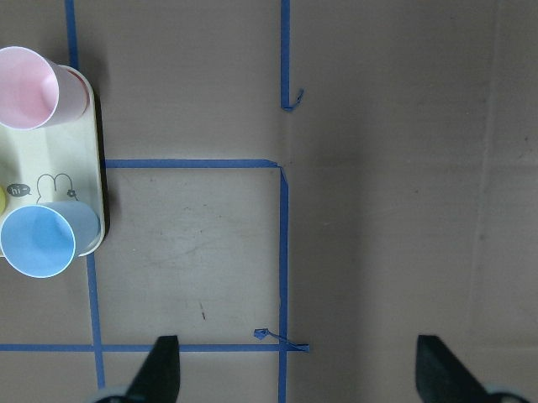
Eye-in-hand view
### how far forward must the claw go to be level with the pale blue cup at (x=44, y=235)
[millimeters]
288 mm

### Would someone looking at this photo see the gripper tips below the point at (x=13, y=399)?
No

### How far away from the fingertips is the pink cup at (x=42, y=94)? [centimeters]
44.0 cm

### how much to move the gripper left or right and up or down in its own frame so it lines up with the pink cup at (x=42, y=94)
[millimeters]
Left: 279 mm, up: 149 mm

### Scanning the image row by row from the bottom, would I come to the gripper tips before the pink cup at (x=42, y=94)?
Yes

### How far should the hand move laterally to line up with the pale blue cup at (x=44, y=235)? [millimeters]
Left: 277 mm

